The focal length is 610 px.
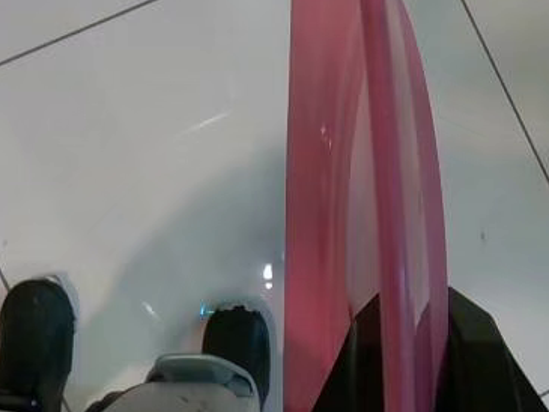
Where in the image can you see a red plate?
(354, 178)

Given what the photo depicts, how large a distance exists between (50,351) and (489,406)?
611 mm

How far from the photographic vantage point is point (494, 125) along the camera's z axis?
2.126 feet

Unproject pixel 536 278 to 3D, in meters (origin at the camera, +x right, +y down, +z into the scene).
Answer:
(0.291, 0.081, 0.639)

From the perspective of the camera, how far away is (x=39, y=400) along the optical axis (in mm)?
604

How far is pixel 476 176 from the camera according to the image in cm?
64.6

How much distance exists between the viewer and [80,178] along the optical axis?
2.138 feet

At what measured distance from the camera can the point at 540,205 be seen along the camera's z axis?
2.108ft

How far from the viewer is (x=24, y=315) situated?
24.55 inches

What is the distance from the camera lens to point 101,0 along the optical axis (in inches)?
26.00

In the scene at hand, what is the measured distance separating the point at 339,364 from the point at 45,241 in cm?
62.1

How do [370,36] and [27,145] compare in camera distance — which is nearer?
[370,36]

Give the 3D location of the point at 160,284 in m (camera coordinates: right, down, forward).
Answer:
(-0.118, 0.083, 0.644)

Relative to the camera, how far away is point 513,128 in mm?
647

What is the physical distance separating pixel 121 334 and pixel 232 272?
0.131 metres

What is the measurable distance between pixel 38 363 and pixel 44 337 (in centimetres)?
2.5

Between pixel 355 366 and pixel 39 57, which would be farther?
pixel 39 57
